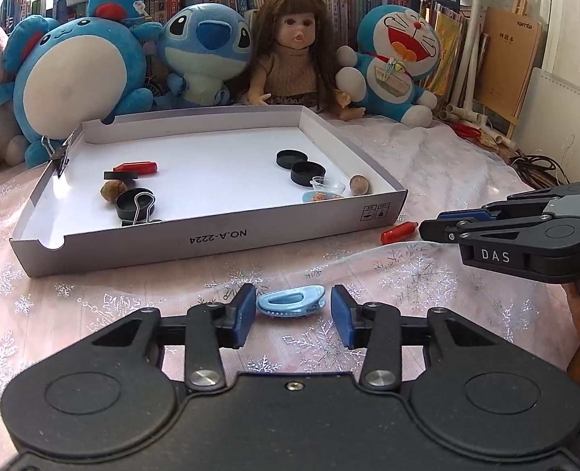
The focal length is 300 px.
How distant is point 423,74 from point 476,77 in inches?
10.34

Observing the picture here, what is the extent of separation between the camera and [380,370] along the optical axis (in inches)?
2.52

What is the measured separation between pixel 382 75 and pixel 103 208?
1.555ft

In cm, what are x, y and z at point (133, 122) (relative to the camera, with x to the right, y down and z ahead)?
(-19.1, -13.5, 31.1)

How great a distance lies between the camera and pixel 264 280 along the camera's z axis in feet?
0.602

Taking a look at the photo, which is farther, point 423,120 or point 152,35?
point 423,120

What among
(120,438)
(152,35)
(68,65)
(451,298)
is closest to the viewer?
(120,438)

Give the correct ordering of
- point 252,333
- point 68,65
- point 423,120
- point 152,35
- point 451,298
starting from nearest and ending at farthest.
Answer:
point 252,333, point 451,298, point 68,65, point 152,35, point 423,120

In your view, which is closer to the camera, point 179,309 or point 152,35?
point 179,309

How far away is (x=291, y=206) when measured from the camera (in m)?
0.192

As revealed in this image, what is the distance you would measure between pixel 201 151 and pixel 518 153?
603 mm

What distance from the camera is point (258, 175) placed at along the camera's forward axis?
0.284 meters

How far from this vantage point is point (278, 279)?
18.5 centimetres

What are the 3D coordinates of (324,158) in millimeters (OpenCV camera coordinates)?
(39, -85, 326)

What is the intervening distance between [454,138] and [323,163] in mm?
312

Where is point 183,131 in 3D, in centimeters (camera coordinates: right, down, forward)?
(-13.3, -12.8, 34.2)

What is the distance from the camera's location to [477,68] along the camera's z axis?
56.2 cm

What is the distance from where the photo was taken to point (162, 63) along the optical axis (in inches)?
13.87

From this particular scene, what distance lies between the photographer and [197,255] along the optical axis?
0.189m

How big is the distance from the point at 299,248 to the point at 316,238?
0.017 metres

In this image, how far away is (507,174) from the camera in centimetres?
37.8

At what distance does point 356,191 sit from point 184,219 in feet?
0.524
